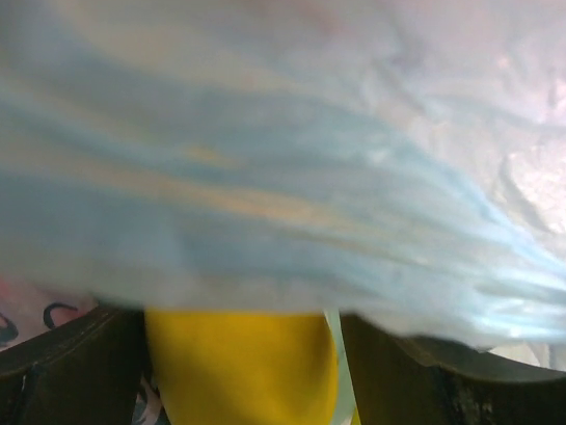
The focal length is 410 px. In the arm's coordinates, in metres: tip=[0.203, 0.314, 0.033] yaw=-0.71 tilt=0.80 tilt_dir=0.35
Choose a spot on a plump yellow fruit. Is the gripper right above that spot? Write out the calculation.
Plump yellow fruit: pixel (247, 381)
Going straight down, the gripper lands at: (243, 290)
Offset right in the image ≈ -0.010 m
Offset up in the image ≈ -0.022 m
Image right, in the arm's axes = (cos(yaw), sin(yaw)) = (cos(-0.71), sin(-0.71)) = (0.758, -0.652)
Image up, in the arm's axes = (-sin(yaw), cos(yaw)) = (0.652, 0.758)
Move = offset right * image right + offset up * image up = -0.010 * (0.758, -0.652) + (-0.022) * (0.652, 0.758) = (-0.022, -0.010) m
New position = tip + move = (0.203, 0.314) + (-0.022, -0.010) = (0.181, 0.304) m
Distance to move = sqrt((-0.022)^2 + (-0.010)^2) = 0.024 m
Lined up (within 0.02 m)? 0.024 >= 0.02, so no
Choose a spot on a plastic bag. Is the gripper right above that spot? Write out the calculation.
Plastic bag: pixel (219, 145)
Going straight down, the gripper lands at: (243, 290)
Offset right in the image ≈ -0.002 m
Offset up in the image ≈ 0.052 m
Image right, in the arm's axes = (cos(yaw), sin(yaw)) = (cos(-0.71), sin(-0.71)) = (0.758, -0.652)
Image up, in the arm's axes = (-sin(yaw), cos(yaw)) = (0.652, 0.758)
Move = offset right * image right + offset up * image up = -0.002 * (0.758, -0.652) + 0.052 * (0.652, 0.758) = (0.032, 0.041) m
New position = tip + move = (0.203, 0.314) + (0.032, 0.041) = (0.235, 0.355) m
Distance to move = sqrt(0.032^2 + 0.041^2) = 0.052 m
Lined up (within 0.02 m)? 0.052 >= 0.02, so no
